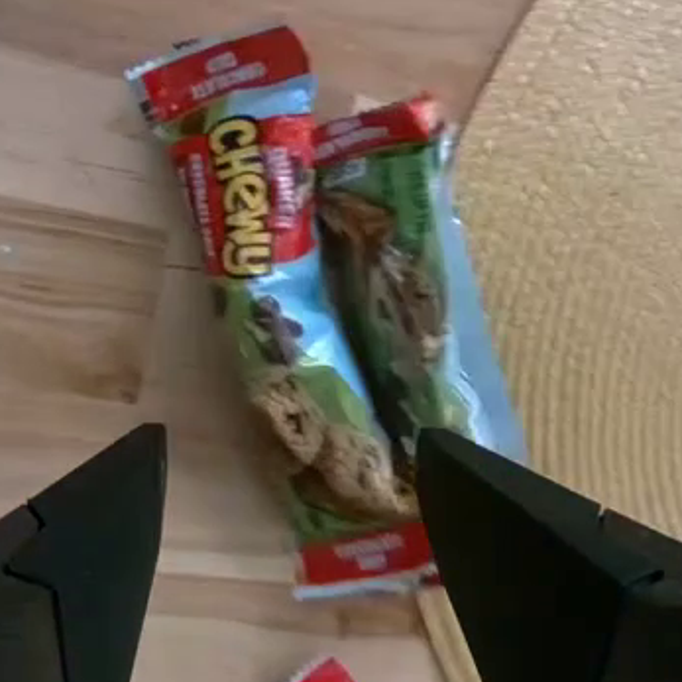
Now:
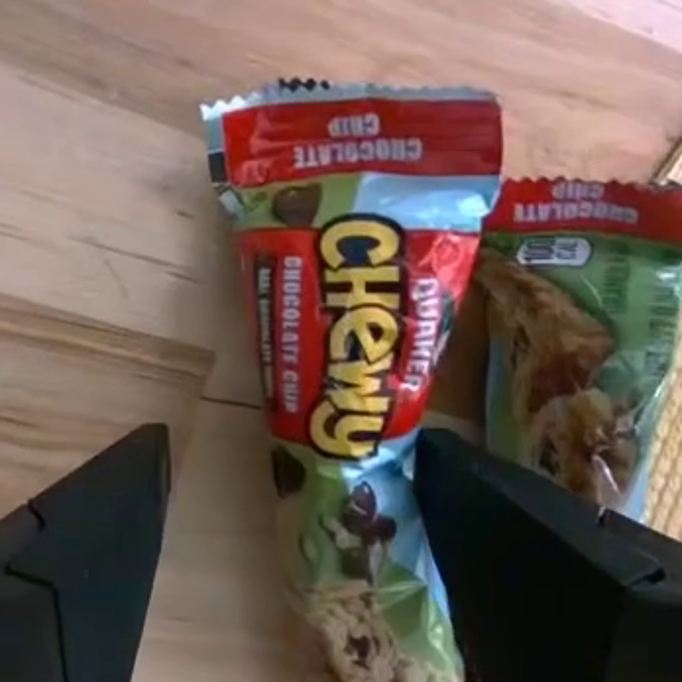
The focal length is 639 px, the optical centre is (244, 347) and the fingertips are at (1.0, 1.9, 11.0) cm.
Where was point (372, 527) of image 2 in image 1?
[276, 318]
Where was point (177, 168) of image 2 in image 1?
[124, 106]
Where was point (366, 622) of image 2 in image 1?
[296, 401]
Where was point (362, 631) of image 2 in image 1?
[294, 408]
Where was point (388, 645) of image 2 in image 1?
[315, 416]
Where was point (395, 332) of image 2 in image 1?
[264, 188]
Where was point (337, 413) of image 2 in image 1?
[236, 247]
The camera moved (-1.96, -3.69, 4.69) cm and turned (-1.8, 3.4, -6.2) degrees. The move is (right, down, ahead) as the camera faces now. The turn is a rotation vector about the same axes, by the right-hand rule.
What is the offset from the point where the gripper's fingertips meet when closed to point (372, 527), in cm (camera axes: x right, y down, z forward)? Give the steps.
Same point in image 1: (276, 318)
Lens distortion: small
Corrected for the turn = (276, 318) rotated by (1.8, -3.4, 6.2) degrees = (242, 300)
Parallax in y = 300 - 527 = -227 px
Pixels from centre = 300 - 347 = -47 px
Depth = (focal length · move down - pixels from centre · move ahead) / parallax = (639 · (-3.69) - (-47) · 4.69) / (-227) = (-2357.91 - (-220.43)) / (-227) = -2137.48 / (-227) = 9.4 cm
Right of the camera = (x - centre x) · depth / focal length = (372 - 244) · 9.4 / 639 = 1.9 cm
Down from the camera = (y - centre y) · depth / focal length = (527 - 347) · 9.4 / 639 = 2.6 cm
From the fingertips = (right, down, depth) - fingertips = (1.9, 2.6, 9.4) - (1.0, 1.9, 11.0) = (0.9, 0.7, -1.6) cm
Between the fingers? yes
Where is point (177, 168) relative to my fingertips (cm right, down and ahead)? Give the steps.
Same point in image 1: (124, 106)
Lens distortion: small
Corrected for the turn = (124, 106) rotated by (1.8, -3.4, 6.2) degrees = (111, 66)
Parallax in y = 66 - 168 = -102 px
Pixels from centre = 66 - 347 = -281 px
Depth = (focal length · move down - pixels from centre · move ahead) / parallax = (639 · (-3.69) - (-281) · 4.69) / (-102) = (-2357.91 - (-1317.89)) / (-102) = -1040.02 / (-102) = 10.2 cm
Right of the camera = (x - centre x) · depth / focal length = (177 - 244) · 10.2 / 639 = -1.1 cm
Down from the camera = (y - centre y) · depth / focal length = (168 - 347) · 10.2 / 639 = -2.9 cm
From the fingertips = (right, down, depth) - fingertips = (-1.1, -2.9, 10.2) - (1.0, 1.9, 11.0) = (-2.1, -4.8, -0.8) cm
Between the fingers? no
